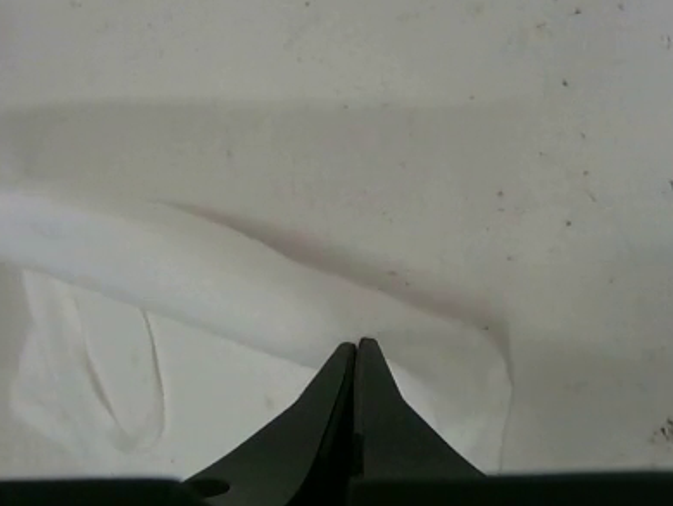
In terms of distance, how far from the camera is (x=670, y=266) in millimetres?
208

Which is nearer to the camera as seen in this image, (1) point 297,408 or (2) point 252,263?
(1) point 297,408

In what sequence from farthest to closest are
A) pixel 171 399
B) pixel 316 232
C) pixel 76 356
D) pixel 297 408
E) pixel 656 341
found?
pixel 76 356
pixel 171 399
pixel 316 232
pixel 656 341
pixel 297 408

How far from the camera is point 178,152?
345mm

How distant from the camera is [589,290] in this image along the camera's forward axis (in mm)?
225

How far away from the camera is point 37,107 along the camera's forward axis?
418mm

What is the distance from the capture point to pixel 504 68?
0.24 m

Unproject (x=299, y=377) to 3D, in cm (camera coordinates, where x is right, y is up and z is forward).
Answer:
(-1.6, -5.6, 30.6)

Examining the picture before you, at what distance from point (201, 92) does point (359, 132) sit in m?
0.10

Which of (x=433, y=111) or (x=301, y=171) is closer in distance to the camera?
(x=433, y=111)

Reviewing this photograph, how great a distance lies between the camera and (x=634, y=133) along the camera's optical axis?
0.21 meters

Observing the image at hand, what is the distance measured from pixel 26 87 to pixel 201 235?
184 millimetres

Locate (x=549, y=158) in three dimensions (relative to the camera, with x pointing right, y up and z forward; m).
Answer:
(0.073, 0.033, 0.229)

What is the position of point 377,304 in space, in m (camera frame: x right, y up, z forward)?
(0.017, -0.021, 0.278)

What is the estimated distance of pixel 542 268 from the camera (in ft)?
0.77

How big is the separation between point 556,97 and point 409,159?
61 millimetres

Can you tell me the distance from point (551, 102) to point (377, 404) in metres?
0.16

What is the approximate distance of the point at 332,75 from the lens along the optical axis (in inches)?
11.14

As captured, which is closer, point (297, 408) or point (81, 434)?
point (297, 408)

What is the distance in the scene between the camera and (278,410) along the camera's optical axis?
0.32m

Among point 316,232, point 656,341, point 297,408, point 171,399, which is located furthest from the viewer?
point 171,399

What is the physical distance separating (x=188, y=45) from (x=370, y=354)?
0.24m
